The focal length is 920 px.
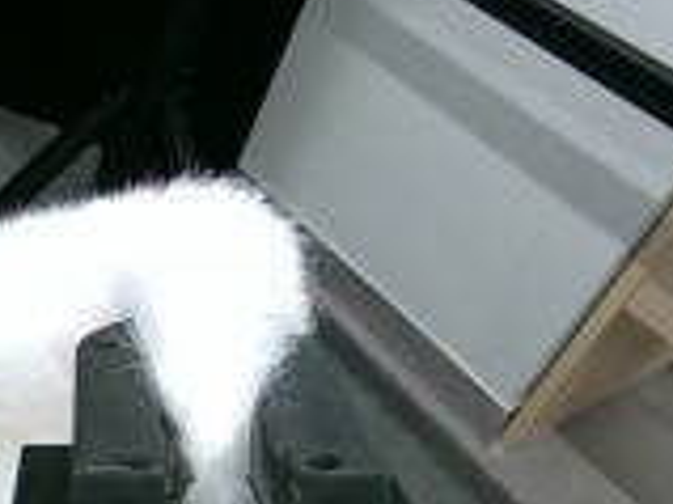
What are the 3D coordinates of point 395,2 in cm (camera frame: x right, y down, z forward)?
(8.1, -38.6, 153.5)

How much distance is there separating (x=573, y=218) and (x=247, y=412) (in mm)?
1373

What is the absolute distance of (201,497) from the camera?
0.089 m

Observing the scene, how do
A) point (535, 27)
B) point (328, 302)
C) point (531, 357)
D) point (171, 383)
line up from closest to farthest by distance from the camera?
point (171, 383), point (535, 27), point (531, 357), point (328, 302)

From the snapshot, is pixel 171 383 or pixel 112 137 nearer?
pixel 171 383

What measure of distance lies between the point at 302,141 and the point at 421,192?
0.258 metres

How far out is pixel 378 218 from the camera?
163.8 centimetres

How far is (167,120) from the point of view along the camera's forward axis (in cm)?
151.8

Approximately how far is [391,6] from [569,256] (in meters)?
0.474

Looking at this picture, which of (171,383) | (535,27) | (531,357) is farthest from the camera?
(531,357)

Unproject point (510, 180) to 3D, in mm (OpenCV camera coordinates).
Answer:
(244, -102, 1475)

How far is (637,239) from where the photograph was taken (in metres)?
1.381

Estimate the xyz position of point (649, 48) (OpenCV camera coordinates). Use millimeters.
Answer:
(376, -249, 1303)

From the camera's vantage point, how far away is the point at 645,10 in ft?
4.249

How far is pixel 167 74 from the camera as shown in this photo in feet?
4.802

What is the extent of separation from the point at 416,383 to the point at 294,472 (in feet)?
5.099

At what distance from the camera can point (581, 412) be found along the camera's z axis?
1.740 meters

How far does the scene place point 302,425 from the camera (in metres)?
0.088

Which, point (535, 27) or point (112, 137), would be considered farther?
point (112, 137)

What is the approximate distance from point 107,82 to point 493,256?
0.848m

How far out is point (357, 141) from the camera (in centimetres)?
163.2
